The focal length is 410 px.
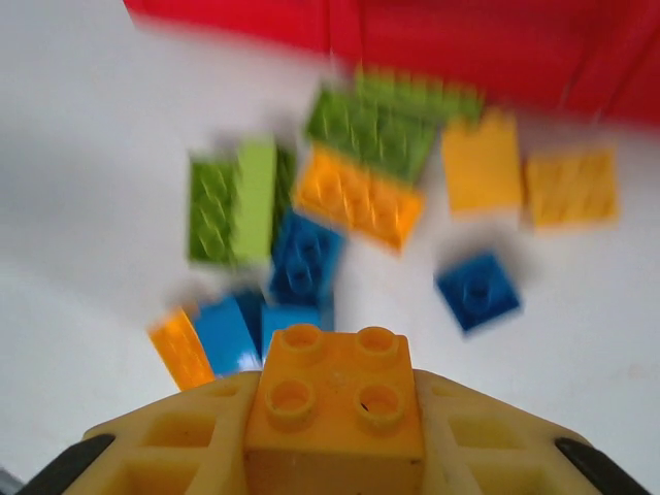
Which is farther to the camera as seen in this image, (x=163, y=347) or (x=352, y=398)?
(x=163, y=347)

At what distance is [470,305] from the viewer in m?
0.197

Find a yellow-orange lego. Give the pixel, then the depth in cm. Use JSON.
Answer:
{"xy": [335, 397], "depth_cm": 7.8}

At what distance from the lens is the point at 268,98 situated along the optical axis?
23.8 cm

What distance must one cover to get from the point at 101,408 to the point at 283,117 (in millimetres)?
244

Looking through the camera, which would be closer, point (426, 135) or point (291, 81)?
point (426, 135)

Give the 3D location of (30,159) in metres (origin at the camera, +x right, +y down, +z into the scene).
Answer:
(-0.216, -0.064, 0.291)

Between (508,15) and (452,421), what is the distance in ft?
0.568

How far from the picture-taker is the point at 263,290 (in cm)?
24.9

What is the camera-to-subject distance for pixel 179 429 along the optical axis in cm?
6.9

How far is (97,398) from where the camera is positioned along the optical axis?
0.292 metres

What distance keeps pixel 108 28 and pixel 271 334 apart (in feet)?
0.748

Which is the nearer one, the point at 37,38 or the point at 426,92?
the point at 426,92

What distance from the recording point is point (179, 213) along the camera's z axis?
26.1 centimetres

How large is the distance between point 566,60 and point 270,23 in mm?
132

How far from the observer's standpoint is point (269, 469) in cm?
7.1

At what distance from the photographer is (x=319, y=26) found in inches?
7.26

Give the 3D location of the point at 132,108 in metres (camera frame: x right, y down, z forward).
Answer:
(-0.128, -0.091, 0.264)
